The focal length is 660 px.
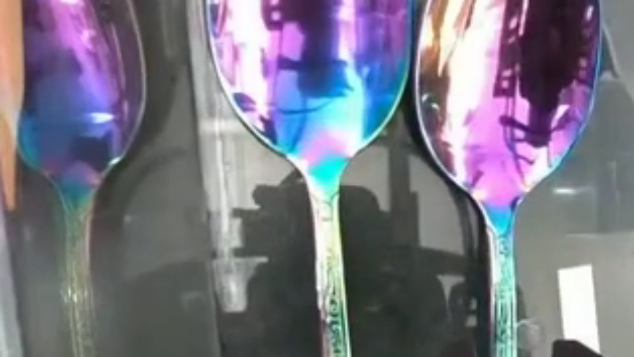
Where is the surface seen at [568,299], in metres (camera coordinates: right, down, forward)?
(0.064, 0.031, 0.157)

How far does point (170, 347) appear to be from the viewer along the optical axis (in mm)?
152

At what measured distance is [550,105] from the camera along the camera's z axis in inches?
5.57

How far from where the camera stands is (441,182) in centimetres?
15.3

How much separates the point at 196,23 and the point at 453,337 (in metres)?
0.091

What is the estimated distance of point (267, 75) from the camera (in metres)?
0.140

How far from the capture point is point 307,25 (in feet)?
0.454

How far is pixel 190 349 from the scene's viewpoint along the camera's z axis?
0.152 m

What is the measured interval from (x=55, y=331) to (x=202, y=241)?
3.7 centimetres

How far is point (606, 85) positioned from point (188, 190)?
0.106 meters

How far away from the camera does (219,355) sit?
0.497 feet

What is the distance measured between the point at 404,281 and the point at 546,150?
4.5 cm

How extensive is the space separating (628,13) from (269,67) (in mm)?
95

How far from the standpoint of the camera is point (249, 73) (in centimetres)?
14.0

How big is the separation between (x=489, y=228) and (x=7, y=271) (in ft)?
0.346

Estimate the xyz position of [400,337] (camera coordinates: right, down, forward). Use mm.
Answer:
(20, 38, 151)

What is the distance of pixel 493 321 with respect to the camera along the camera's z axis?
0.491ft

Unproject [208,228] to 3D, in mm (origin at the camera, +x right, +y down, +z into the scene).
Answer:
(-23, 12, 153)
